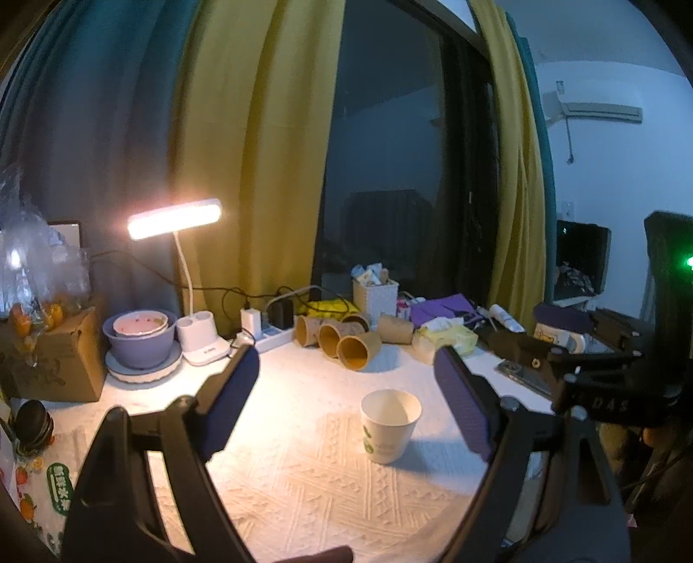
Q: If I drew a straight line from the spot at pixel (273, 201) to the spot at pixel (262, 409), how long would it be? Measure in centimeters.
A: 41.8 cm
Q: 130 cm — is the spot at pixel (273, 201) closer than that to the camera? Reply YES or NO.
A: YES
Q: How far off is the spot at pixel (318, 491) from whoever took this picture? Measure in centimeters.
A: 22.7 cm
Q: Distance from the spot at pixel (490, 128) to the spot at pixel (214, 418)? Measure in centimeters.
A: 146.1 cm
